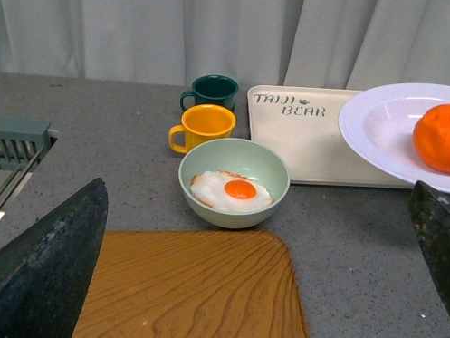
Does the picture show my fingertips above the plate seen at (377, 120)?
no
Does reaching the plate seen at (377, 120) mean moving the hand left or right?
right
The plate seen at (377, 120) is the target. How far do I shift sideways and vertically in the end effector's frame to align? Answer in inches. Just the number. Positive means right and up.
[7.8, -6.6]
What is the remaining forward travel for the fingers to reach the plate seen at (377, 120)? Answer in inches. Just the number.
13.4
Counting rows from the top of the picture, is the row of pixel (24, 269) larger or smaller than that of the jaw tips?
larger
